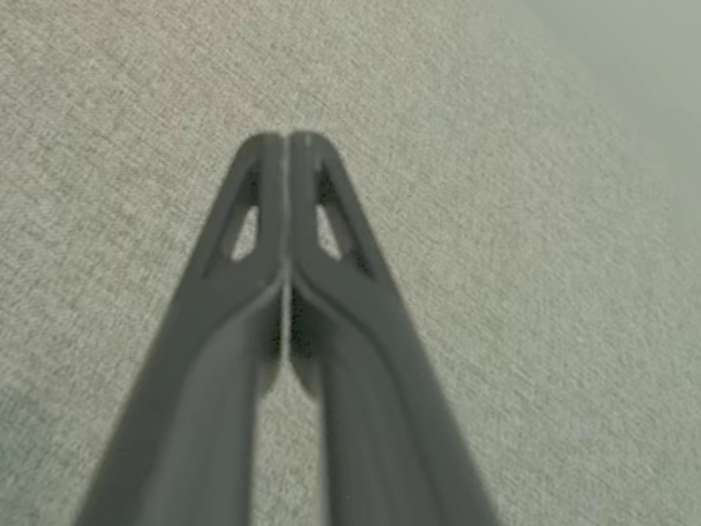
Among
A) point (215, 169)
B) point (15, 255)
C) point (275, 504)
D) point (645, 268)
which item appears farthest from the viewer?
point (645, 268)

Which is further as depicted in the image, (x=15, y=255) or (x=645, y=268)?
(x=645, y=268)

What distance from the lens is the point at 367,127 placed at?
25.5 centimetres

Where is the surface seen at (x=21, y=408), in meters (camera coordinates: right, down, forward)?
(-0.061, 0.027, 0.150)

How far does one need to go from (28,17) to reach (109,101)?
0.028 m

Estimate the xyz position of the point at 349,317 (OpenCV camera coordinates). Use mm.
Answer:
(0, 5, 76)

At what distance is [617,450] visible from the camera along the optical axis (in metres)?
0.280

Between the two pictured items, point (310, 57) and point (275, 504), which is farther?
point (310, 57)

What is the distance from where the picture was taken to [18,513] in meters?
0.145

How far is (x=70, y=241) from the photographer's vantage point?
0.545 feet

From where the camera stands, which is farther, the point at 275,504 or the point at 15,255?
the point at 275,504

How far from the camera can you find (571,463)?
26.0 cm

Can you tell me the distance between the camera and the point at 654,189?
41.4 centimetres

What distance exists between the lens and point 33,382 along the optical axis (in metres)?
0.153

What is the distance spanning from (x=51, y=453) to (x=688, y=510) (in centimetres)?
22.7

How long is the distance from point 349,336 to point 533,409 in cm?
19.3

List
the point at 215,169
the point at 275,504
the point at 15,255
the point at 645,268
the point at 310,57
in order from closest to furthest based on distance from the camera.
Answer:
the point at 15,255 < the point at 275,504 < the point at 215,169 < the point at 310,57 < the point at 645,268

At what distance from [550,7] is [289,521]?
664mm

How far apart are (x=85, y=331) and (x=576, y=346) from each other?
183 mm

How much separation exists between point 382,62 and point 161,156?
11.5 cm

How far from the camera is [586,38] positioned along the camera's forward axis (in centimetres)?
75.8

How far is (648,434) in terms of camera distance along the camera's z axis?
0.977 feet

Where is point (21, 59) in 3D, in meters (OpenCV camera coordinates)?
(-0.075, -0.047, 0.172)
